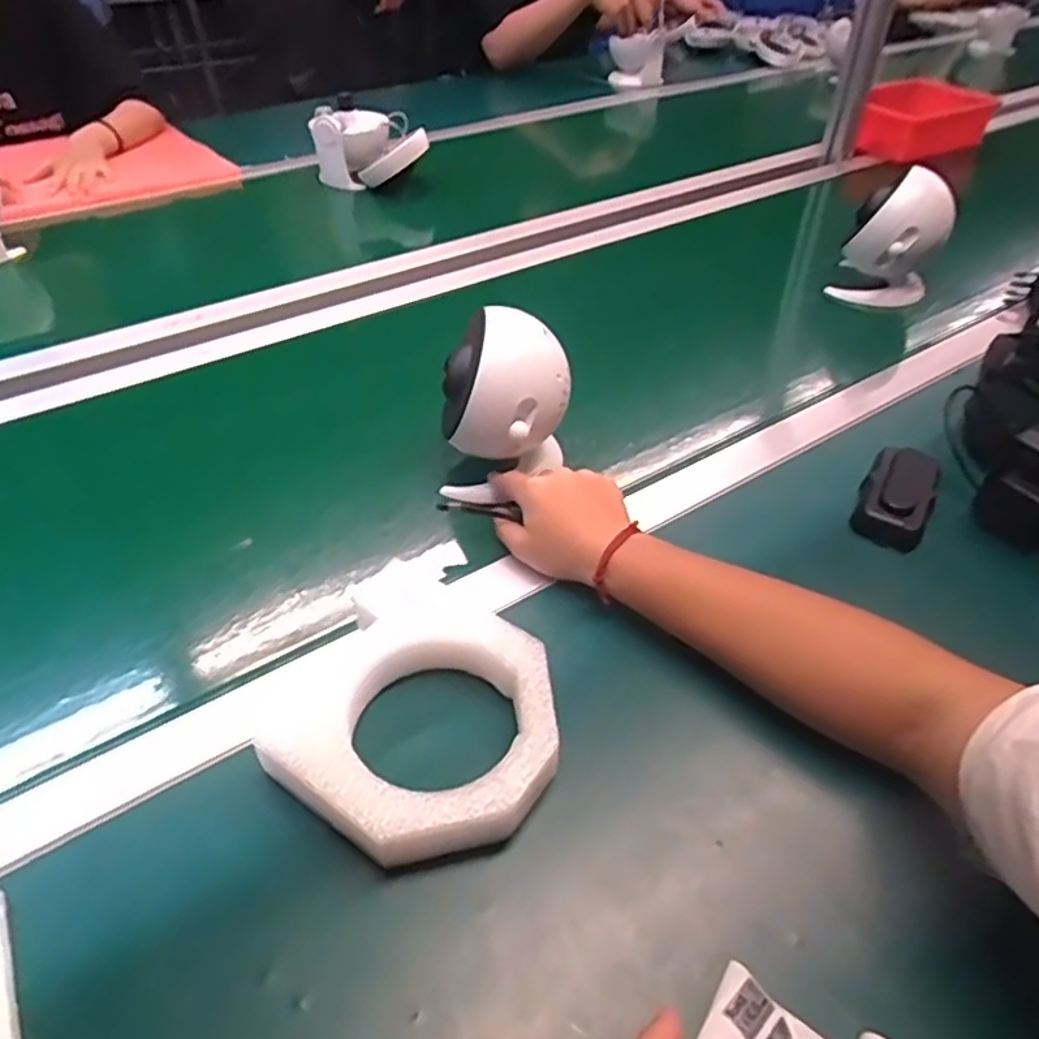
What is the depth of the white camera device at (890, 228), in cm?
87.5
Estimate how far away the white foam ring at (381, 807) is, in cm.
42.2
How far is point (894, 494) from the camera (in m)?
0.582
